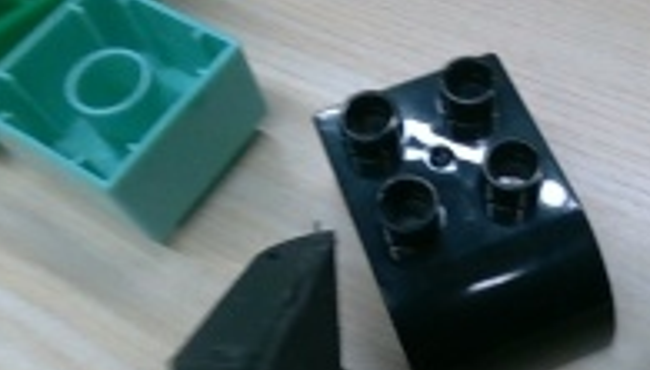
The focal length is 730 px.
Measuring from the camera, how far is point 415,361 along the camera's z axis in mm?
98

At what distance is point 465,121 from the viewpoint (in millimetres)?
96

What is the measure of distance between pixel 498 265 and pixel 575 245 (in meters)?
0.011

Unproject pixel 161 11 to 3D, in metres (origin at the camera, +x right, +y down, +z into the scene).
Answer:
(-0.026, -0.028, 0.129)

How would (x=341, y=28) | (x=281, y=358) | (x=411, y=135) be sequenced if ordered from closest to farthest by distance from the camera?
(x=281, y=358)
(x=411, y=135)
(x=341, y=28)

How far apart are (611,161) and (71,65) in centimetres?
9.6

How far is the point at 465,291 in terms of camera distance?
9.9 cm

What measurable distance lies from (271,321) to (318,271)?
0.012 meters

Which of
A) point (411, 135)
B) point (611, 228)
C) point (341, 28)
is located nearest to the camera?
point (411, 135)

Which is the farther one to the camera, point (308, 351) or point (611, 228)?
point (611, 228)

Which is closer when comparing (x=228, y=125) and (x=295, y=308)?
(x=295, y=308)

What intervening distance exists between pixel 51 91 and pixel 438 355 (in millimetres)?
82

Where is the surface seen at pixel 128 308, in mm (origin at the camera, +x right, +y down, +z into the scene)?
(-32, 21, 130)

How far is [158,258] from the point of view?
0.133m

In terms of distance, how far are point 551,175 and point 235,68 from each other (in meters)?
0.060

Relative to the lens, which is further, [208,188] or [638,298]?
[208,188]

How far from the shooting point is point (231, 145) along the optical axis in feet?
0.446

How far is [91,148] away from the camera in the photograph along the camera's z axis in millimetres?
135

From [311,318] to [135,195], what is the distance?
0.049 meters

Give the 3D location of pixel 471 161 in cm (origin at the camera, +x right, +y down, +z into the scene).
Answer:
(1.9, -0.3, 9.4)

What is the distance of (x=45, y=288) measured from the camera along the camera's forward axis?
135 mm

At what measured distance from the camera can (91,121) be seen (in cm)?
12.5

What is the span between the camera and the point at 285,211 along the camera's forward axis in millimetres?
133
